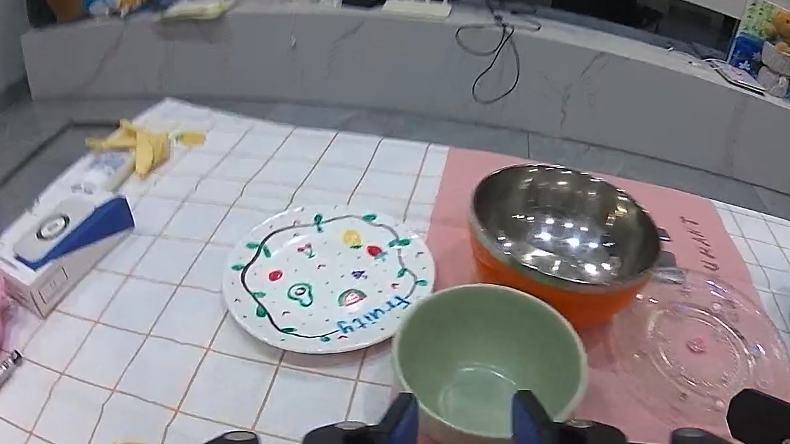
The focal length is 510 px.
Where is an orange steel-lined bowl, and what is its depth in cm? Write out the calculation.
Position in the image: (561, 241)
Edge pixels: (473, 193), (645, 283)
Size in the image = sqrt((645 - 473)^2 + (283 - 193)^2) = 194 px
True size ≈ 11.6 cm
Depth = focal length * true size / size in the image = 510 * 11.6 / 194 = 30.5 cm
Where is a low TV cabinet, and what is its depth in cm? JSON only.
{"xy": [463, 55], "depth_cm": 126.9}
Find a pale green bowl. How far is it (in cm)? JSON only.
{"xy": [488, 354], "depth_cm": 28.1}
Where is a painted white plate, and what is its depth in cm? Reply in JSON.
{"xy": [327, 279], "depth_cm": 32.7}
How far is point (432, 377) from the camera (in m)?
0.262
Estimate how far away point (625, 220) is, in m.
0.326
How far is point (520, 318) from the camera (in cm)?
27.3
